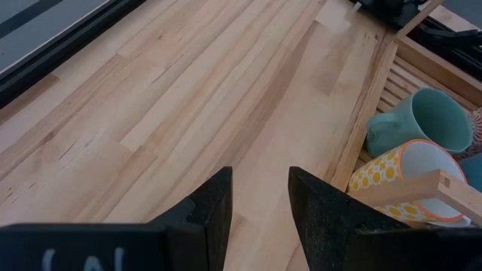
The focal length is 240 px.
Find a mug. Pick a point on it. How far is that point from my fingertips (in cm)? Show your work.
Where the fingertips would meet: at (265, 180), depth ≈ 11.0 cm
Mug: at (429, 117), depth ≈ 34.2 cm
Ahead = object depth - fingertip depth = 34.2 - 11.0 = 23.2 cm
Right of the fingertips ≈ 25.5 cm
Down from the fingertips ≈ -4.7 cm
Distance = √(ahead² + right² + down²) = √(23.2² + 25.5² + (-4.7)²) = 34.8 cm
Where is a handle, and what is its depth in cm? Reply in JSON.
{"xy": [387, 119], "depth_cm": 30.5}
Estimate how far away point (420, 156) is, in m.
0.271
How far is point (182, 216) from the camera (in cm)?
6.3
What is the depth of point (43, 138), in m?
0.282
